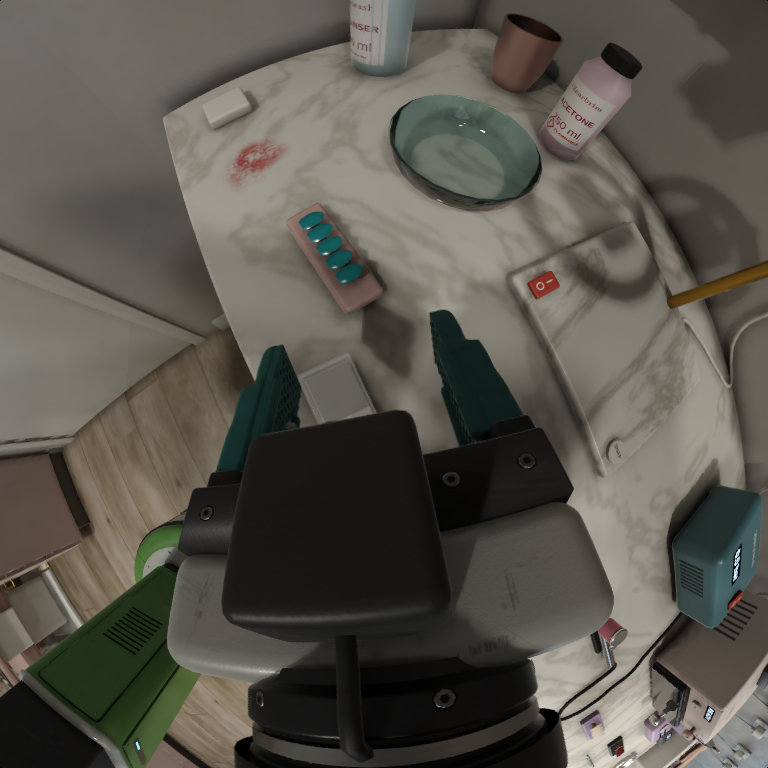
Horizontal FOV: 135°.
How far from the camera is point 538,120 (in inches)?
10.73

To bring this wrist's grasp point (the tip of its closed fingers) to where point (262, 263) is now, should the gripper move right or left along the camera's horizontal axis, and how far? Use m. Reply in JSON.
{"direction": "left", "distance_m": 0.089}

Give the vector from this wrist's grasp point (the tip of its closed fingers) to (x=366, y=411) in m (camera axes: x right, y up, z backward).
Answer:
(-0.001, -0.035, -0.073)

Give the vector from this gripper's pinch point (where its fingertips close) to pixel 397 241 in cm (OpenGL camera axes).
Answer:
(2.2, 10.2, -9.4)

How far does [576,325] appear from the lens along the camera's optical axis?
0.242m

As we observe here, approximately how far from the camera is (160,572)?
46.5 centimetres

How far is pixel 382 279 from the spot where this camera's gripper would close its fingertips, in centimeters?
11.4

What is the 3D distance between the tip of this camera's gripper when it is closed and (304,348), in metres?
0.099

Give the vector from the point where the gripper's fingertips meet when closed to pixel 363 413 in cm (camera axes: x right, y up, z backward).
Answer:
(-0.3, -3.7, -7.3)

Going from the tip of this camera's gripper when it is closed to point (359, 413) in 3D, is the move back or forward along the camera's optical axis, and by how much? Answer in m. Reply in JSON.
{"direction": "forward", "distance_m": 0.073}

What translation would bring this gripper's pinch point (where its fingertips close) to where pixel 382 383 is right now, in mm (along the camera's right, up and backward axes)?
(10, -15, -87)

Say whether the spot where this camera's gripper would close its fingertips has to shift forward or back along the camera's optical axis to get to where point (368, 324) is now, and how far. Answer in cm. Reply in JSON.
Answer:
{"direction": "forward", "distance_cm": 8.9}

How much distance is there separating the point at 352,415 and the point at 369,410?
1.3cm

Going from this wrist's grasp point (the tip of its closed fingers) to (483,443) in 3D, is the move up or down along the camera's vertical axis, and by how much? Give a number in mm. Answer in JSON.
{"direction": "down", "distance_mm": 30}

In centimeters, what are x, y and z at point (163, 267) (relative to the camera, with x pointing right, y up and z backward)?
(-49.0, 25.9, -57.9)

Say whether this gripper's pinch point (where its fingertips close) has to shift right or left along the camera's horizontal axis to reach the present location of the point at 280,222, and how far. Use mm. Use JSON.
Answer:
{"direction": "left", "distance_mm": 78}

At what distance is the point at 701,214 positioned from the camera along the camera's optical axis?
221mm

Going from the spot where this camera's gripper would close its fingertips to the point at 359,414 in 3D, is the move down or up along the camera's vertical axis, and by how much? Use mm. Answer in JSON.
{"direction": "down", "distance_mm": 37}
